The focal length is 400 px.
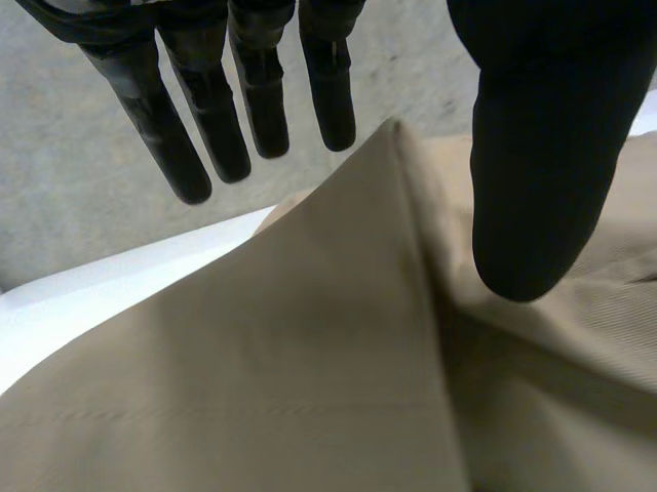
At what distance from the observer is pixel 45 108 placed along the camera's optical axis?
1.893 feet

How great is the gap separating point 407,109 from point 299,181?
21.2 cm

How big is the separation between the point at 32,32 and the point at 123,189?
9.20 inches

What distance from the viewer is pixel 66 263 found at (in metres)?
0.65

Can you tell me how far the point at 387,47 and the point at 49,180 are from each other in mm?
556

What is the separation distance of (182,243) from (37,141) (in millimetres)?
255

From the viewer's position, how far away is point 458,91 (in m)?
0.66

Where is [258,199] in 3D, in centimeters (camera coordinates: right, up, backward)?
(-11.7, 8.2, -66.2)

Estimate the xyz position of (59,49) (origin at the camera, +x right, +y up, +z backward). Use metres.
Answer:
(-0.377, 0.279, -0.557)

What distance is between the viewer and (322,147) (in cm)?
65.2

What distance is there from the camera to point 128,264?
585 mm

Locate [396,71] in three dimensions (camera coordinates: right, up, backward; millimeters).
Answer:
(106, 282, -633)

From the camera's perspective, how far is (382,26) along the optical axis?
0.61m

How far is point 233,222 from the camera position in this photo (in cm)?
64.1

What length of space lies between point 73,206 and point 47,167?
0.215 ft

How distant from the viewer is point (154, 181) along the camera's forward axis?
24.79 inches

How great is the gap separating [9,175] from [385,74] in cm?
59.1

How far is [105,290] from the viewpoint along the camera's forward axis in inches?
20.25
